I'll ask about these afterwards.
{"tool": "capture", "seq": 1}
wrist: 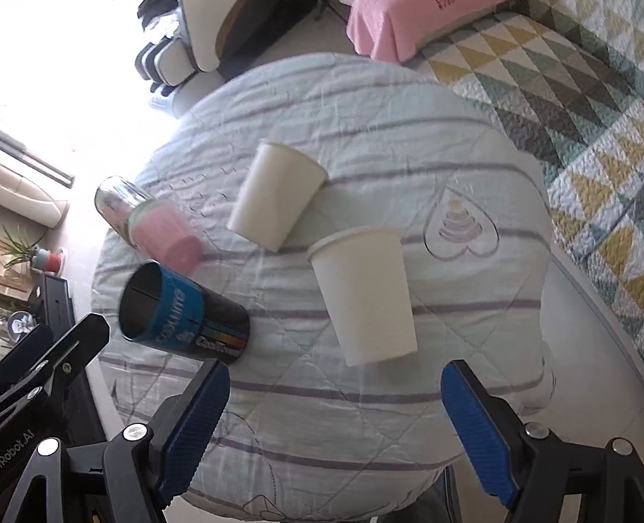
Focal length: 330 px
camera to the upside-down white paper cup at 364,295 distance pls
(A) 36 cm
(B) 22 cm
B
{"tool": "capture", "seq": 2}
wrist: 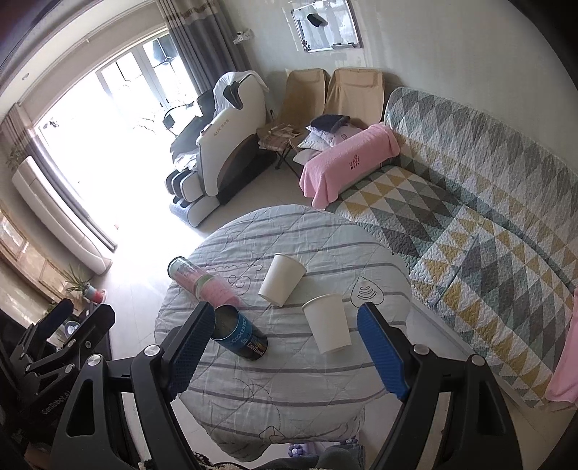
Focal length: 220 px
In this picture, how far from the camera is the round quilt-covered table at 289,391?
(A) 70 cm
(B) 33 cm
B
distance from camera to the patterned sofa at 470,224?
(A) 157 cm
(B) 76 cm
B
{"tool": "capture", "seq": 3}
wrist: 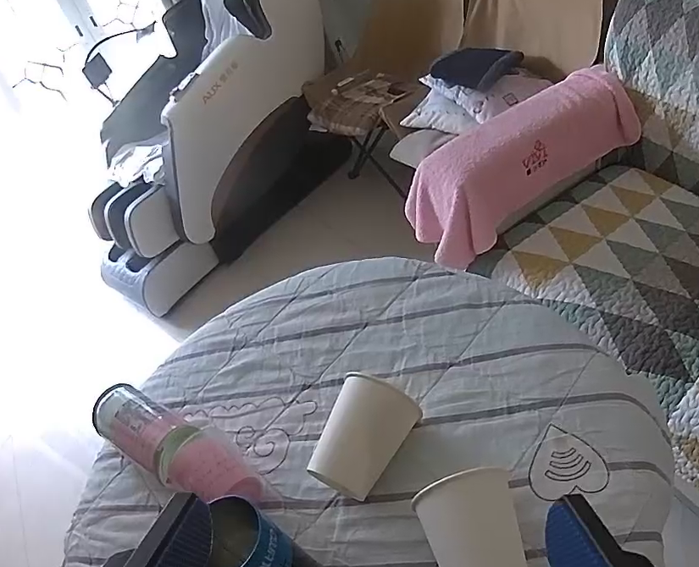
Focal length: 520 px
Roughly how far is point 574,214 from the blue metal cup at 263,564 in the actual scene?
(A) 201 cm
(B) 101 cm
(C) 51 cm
B
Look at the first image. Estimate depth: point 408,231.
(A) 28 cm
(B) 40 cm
A
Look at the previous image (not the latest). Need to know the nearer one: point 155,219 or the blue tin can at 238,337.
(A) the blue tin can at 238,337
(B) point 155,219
A
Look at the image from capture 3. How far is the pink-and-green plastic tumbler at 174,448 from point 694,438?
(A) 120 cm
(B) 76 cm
B
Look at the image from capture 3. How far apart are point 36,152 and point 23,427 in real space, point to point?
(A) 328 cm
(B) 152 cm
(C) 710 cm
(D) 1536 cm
B
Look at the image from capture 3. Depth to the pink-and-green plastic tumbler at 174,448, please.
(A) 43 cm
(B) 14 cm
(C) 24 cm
A
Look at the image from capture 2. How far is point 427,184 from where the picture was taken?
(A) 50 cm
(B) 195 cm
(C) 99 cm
C
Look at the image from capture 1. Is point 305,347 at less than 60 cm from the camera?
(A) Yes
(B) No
A
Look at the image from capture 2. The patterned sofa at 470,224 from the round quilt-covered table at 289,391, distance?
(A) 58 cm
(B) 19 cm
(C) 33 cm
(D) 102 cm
D
